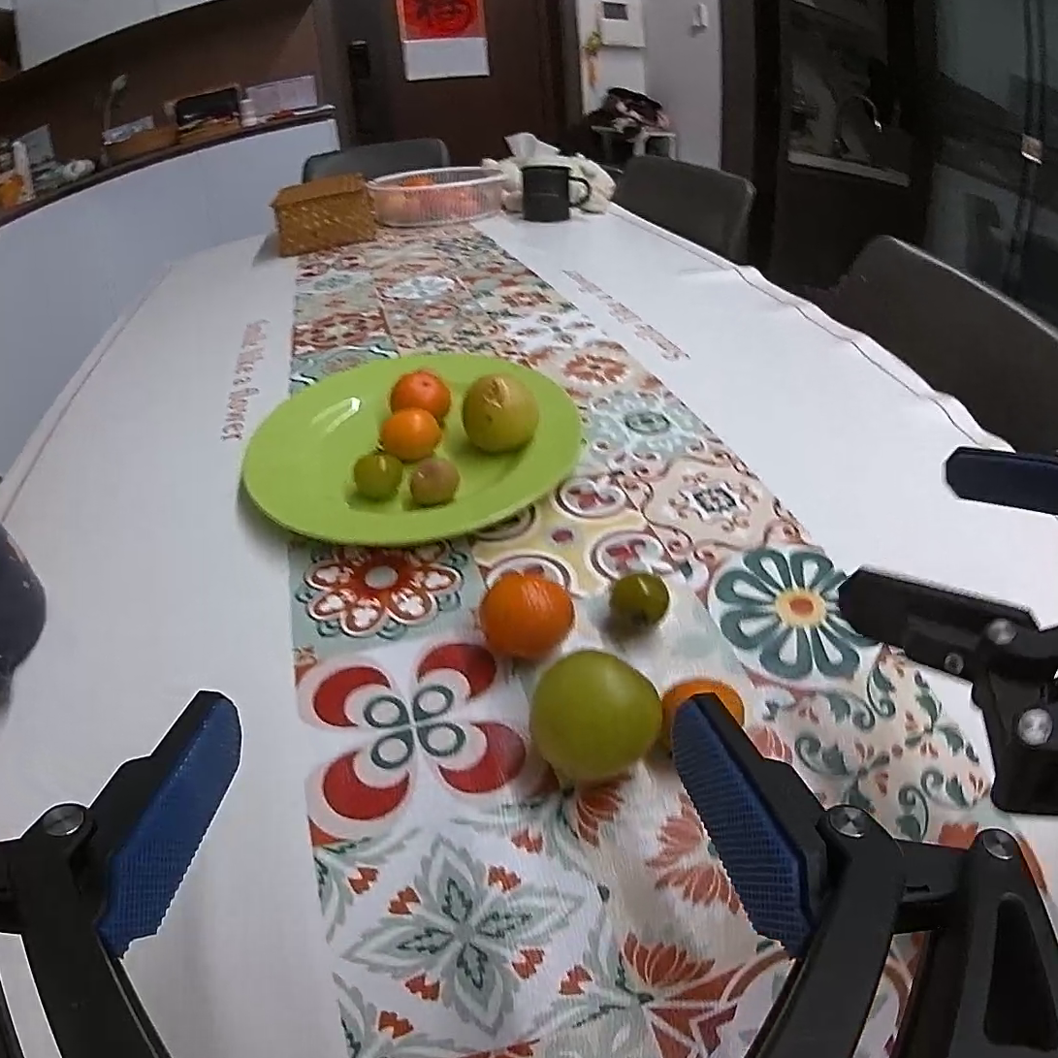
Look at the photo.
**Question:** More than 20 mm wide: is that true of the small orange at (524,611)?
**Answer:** Yes

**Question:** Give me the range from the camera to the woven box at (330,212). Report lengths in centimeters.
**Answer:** Approx. 82.8 cm

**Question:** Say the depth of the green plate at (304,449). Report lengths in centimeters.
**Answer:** Approx. 38.9 cm

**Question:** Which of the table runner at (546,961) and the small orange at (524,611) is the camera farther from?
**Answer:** The small orange

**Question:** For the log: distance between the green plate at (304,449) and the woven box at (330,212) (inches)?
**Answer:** Approx. 25.1 in

